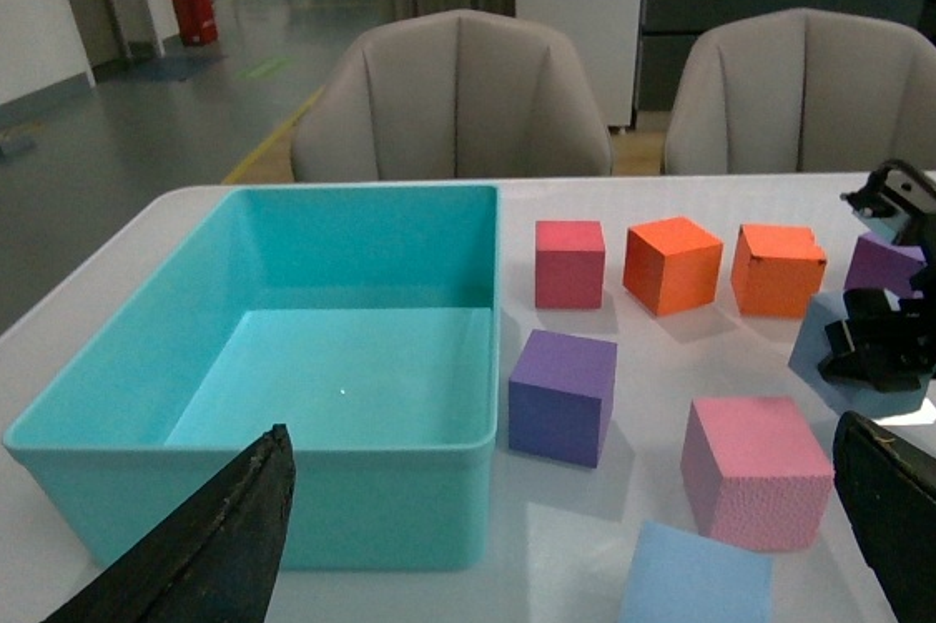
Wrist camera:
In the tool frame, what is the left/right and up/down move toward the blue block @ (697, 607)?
80 millimetres to the right and 188 millimetres down
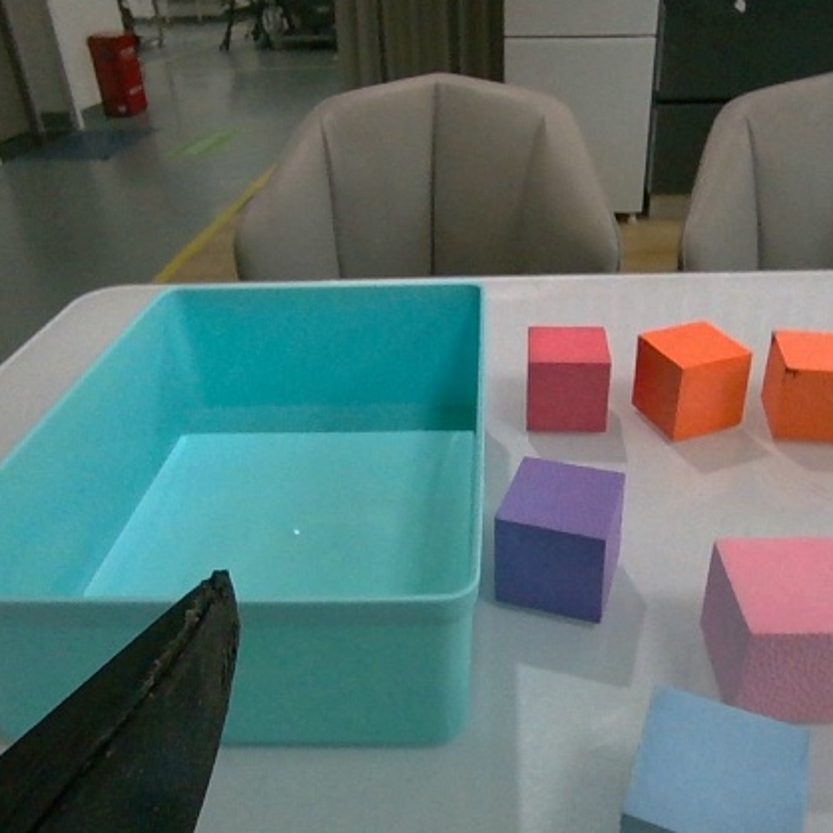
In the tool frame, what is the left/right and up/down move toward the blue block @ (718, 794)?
79 millimetres to the right and 189 millimetres down
